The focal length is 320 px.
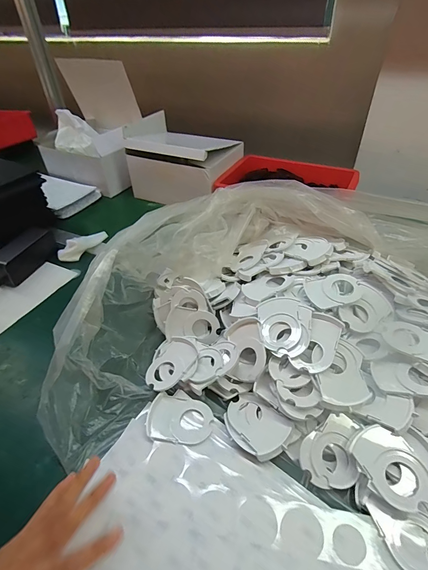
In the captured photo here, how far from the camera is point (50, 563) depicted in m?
0.260

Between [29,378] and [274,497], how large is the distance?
0.358m

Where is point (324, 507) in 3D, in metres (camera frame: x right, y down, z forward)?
(0.112, 0.226, 0.321)

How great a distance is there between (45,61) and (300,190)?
3.418ft

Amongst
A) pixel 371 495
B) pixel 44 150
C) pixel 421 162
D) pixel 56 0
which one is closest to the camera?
pixel 371 495

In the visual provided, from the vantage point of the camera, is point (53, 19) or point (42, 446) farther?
point (53, 19)

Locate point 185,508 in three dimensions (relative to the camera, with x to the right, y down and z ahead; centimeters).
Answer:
(-2.9, 22.6, 32.0)

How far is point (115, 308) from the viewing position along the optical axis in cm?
50.8

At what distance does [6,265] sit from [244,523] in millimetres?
557

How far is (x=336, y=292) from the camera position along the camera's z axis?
1.472ft

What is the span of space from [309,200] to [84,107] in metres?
0.817

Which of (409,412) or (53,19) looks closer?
(409,412)

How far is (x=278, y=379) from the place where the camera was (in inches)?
15.01

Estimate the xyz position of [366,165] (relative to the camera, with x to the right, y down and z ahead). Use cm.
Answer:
(51.6, -40.6, 107.1)

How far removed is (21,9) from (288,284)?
1.152 metres

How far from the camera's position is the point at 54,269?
0.640 metres

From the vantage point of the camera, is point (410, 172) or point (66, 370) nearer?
point (66, 370)

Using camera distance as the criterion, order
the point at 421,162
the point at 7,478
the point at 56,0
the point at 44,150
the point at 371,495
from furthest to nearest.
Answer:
the point at 56,0 → the point at 421,162 → the point at 44,150 → the point at 7,478 → the point at 371,495

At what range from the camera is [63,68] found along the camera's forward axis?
0.857 metres

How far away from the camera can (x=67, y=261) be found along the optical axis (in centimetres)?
66.3

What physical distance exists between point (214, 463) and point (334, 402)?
5.92 inches

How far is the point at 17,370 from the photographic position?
0.464 m

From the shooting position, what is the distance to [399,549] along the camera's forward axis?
293 millimetres
